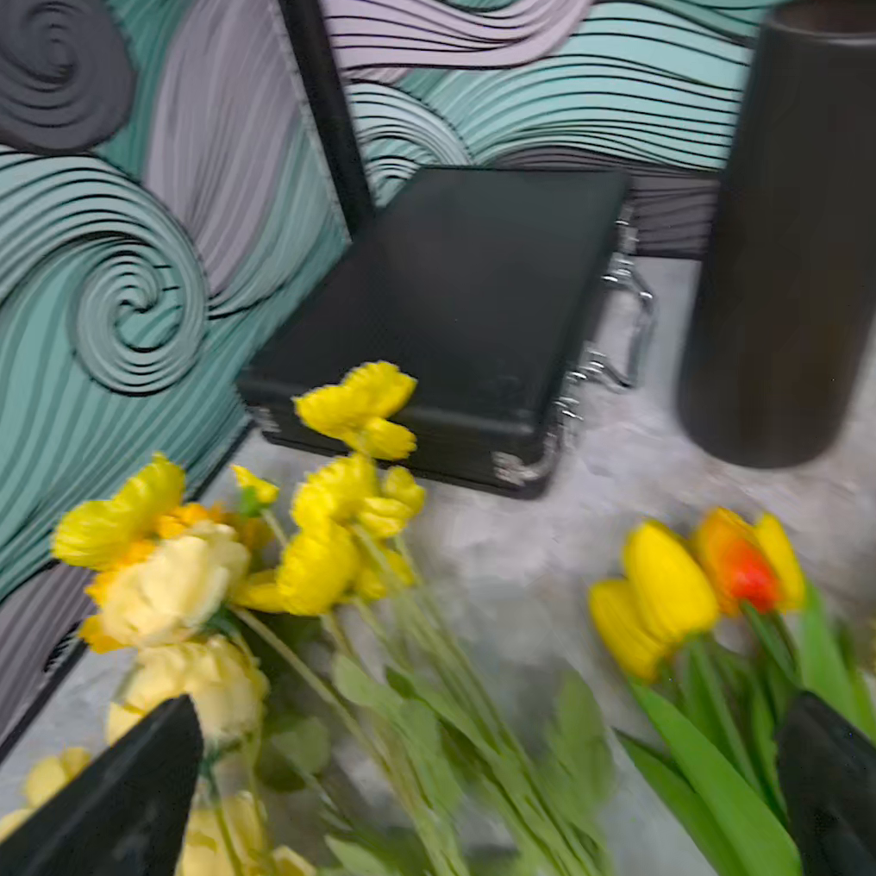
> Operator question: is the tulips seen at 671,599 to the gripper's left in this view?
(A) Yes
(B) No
(B) No
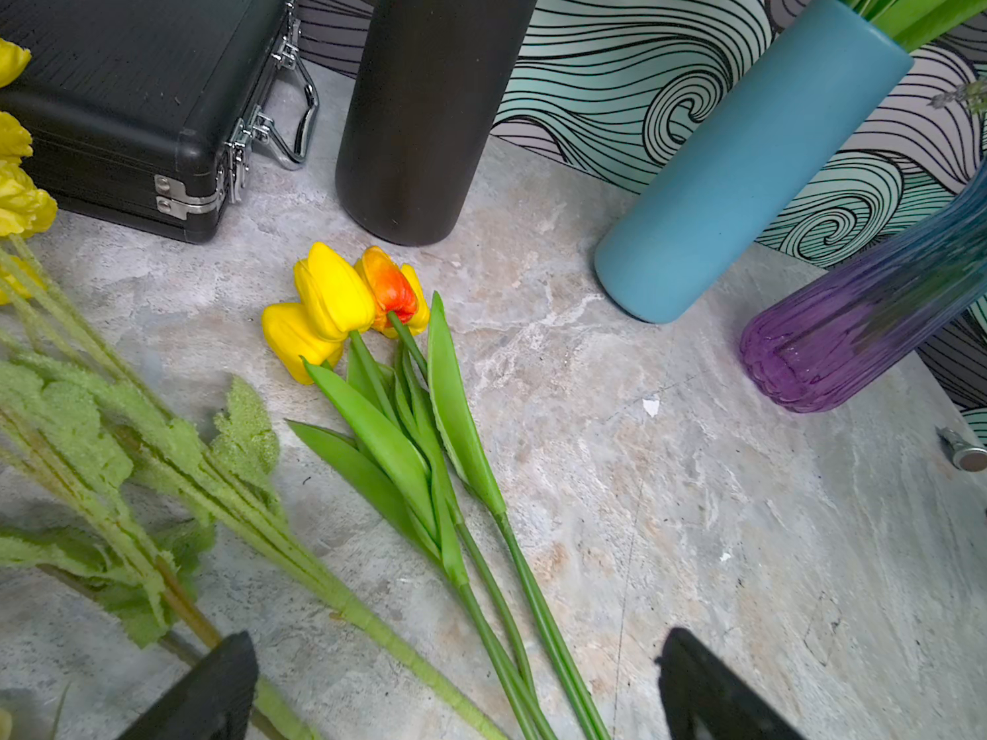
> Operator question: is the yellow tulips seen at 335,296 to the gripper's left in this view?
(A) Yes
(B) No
(A) Yes
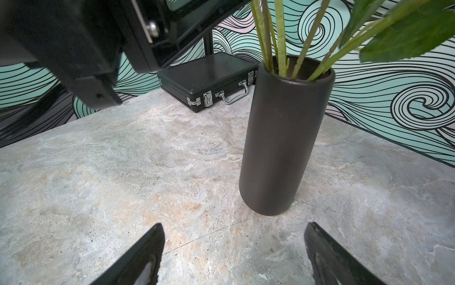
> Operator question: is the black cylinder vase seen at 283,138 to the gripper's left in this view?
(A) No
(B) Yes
(A) No
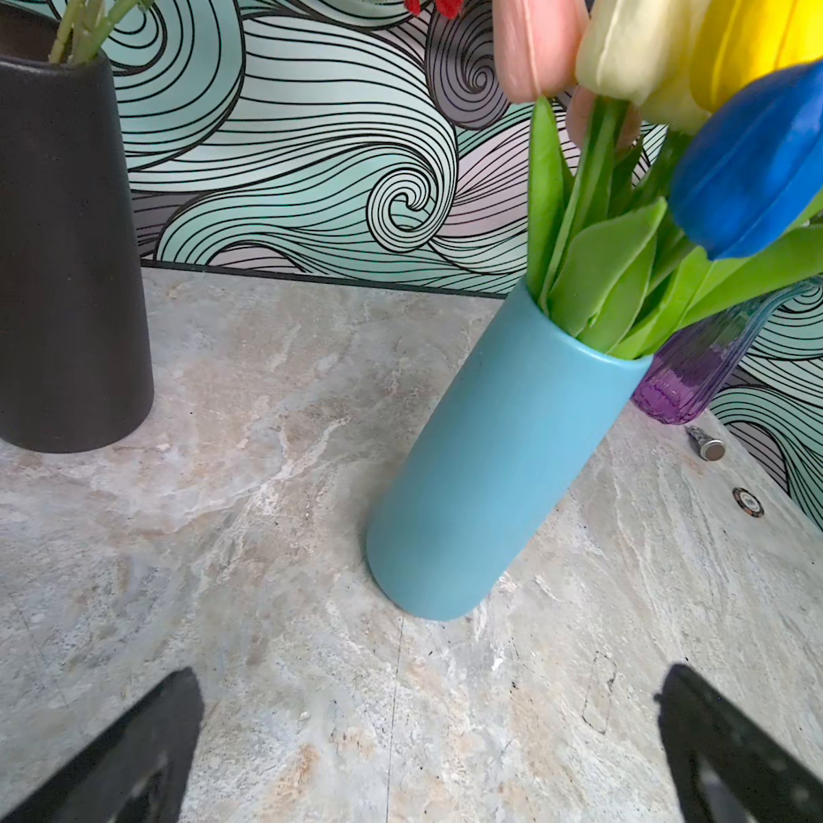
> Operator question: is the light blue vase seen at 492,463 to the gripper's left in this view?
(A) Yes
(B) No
(B) No
